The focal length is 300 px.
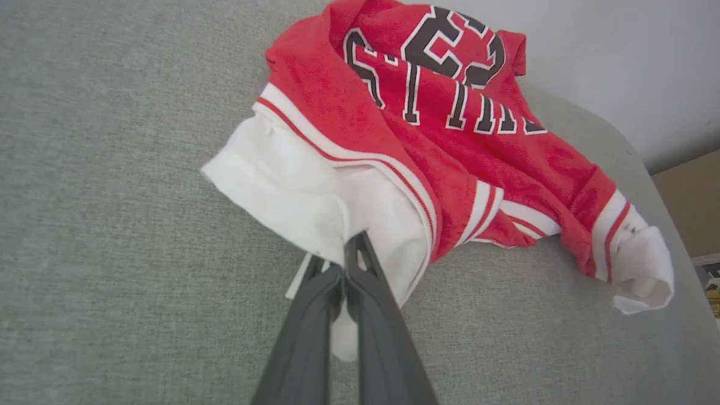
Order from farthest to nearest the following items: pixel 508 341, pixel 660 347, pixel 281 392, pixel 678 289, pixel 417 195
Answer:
pixel 678 289
pixel 660 347
pixel 508 341
pixel 417 195
pixel 281 392

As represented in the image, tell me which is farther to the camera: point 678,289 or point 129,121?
point 678,289

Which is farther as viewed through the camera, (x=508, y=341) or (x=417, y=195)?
(x=508, y=341)

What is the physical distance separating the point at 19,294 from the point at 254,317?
8.3 centimetres

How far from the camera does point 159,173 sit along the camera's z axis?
13.3cm

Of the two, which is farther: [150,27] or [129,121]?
[150,27]

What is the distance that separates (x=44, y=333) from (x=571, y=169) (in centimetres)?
29.1

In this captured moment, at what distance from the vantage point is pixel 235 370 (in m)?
0.122

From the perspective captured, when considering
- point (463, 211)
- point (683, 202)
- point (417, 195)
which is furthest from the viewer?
point (683, 202)

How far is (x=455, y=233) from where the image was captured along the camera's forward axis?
149 mm

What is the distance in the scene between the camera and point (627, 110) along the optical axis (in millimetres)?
646

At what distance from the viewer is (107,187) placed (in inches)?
4.80

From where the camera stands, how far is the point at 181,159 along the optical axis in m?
0.139

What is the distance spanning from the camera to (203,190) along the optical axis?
13.9cm

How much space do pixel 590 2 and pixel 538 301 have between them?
46.5cm

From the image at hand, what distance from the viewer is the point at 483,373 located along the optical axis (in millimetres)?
173

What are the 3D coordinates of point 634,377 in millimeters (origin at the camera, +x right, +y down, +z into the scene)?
(223, 143, 240)

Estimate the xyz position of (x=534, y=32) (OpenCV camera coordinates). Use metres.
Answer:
(0.277, -0.270, 0.460)

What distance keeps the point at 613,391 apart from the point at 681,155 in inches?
39.78

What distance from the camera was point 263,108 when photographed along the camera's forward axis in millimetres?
149

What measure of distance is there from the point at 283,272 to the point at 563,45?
0.588 metres

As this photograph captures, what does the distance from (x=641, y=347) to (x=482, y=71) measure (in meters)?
0.274

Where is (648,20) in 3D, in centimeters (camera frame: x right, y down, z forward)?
(45.6, -28.6, 44.0)
